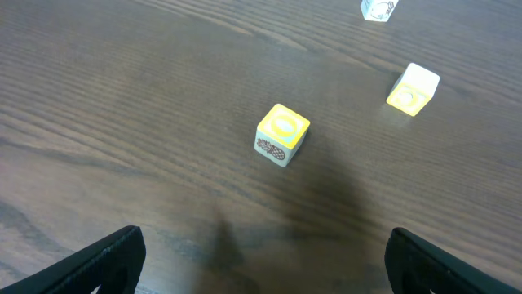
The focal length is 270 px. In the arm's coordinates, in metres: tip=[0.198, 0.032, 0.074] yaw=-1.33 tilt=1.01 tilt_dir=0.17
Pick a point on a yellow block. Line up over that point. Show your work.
Yellow block: at (283, 125)
Going straight down, the gripper lands at: (246, 270)
Offset right in the image ~ 0.021 m
Offset up in the image ~ 0.093 m
Image right, in the arm's axes = (cos(yaw), sin(yaw)) = (cos(-1.33), sin(-1.33)) = (0.238, -0.971)
Image up, in the arm's axes = (-sin(yaw), cos(yaw)) = (0.971, 0.238)
Move = offset right * image right + offset up * image up = 0.021 * (0.238, -0.971) + 0.093 * (0.971, 0.238) = (0.095, 0.002) m
New position = tip + move = (0.198, 0.032) + (0.095, 0.002) = (0.293, 0.034) m
Distance to move = sqrt(0.095**2 + 0.002**2) = 0.095 m
Already lined up (within 0.02 m)? 0.095 >= 0.02, so no
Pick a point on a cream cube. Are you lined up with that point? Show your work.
Cream cube: at (378, 12)
Going straight down, the gripper lands at: (246, 270)
Offset right in the image ~ 0.145 m
Offset up in the image ~ 0.281 m
Image right, in the arm's axes = (cos(yaw), sin(yaw)) = (cos(-1.33), sin(-1.33)) = (0.238, -0.971)
Image up, in the arm's axes = (-sin(yaw), cos(yaw)) = (0.971, 0.238)
Move = offset right * image right + offset up * image up = 0.145 * (0.238, -0.971) + 0.281 * (0.971, 0.238) = (0.307, -0.074) m
New position = tip + move = (0.198, 0.032) + (0.307, -0.074) = (0.505, -0.042) m
Distance to move = sqrt(0.307**2 + (-0.074)**2) = 0.316 m
Lined up (within 0.02 m)? 0.316 >= 0.02, so no
